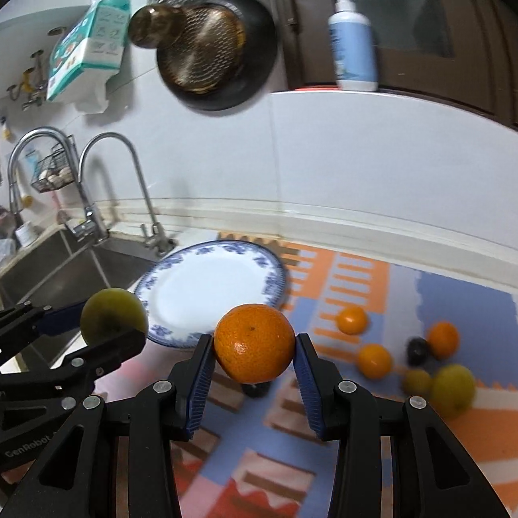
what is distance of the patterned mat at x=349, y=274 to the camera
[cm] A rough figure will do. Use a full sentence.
The patterned mat at x=349, y=274 is at a depth of 32 centimeters.
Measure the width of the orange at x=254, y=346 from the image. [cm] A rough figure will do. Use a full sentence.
To grasp the orange at x=254, y=346, the gripper must open about 4 centimeters.
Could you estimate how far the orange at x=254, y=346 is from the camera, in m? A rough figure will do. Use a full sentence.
The range from the camera to the orange at x=254, y=346 is 0.10 meters.
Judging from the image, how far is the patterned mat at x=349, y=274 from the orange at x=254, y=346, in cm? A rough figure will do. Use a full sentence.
The distance separating the patterned mat at x=349, y=274 and the orange at x=254, y=346 is roughly 26 centimeters.
